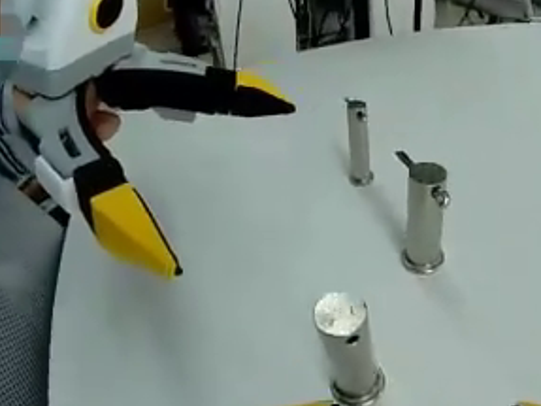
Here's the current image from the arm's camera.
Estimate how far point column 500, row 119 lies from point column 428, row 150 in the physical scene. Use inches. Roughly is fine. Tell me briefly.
approx 4 in
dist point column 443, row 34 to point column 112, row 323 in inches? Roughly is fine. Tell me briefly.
About 23 in apart.
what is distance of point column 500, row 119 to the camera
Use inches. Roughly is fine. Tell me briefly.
The camera is 13 in from point column 500, row 119.
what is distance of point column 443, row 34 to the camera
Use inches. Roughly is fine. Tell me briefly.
It's 22 in away.
